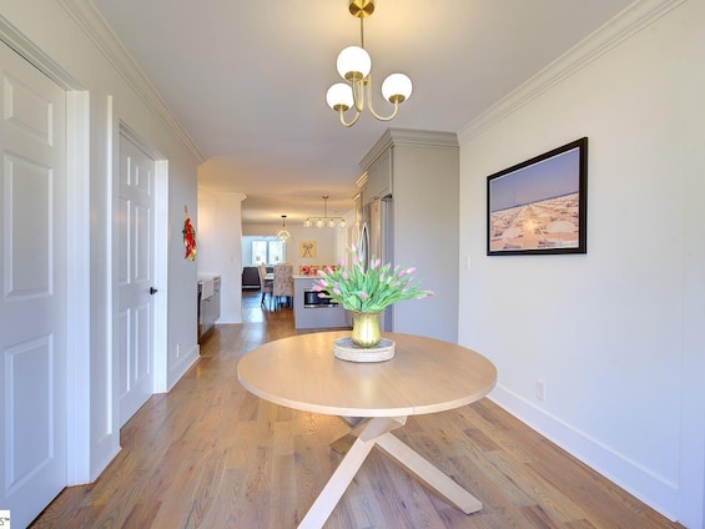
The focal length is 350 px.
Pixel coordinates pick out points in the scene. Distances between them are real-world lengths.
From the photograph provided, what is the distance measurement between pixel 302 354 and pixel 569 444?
66.5 inches

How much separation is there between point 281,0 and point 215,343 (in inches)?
161

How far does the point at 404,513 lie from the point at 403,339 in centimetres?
76

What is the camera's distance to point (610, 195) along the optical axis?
5.97ft

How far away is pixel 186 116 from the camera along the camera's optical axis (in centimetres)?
291

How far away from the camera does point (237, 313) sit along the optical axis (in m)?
6.18

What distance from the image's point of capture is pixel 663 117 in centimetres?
157

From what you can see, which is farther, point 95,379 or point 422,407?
point 95,379

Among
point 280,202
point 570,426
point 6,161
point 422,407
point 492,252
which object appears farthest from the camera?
point 280,202

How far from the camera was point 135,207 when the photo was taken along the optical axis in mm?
2489

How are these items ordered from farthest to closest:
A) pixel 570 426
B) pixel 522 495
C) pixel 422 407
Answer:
1. pixel 570 426
2. pixel 522 495
3. pixel 422 407

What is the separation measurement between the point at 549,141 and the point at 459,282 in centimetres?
146

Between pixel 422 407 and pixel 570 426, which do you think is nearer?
pixel 422 407

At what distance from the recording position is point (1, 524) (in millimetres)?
1254

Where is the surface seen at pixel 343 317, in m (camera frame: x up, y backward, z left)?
(-0.89, -5.96, 0.15)

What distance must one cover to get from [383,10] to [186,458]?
2535mm

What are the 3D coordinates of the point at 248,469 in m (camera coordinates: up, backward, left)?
(-1.09, -1.87, 0.55)

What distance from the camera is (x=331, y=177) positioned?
5.09 m

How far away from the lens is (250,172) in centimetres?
476

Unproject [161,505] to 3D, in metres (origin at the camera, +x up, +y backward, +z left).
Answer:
(-1.08, -1.59, 0.86)

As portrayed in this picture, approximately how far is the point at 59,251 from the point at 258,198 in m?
5.54

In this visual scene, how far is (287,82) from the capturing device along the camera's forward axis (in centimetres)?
233

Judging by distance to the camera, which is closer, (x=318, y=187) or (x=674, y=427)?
(x=674, y=427)
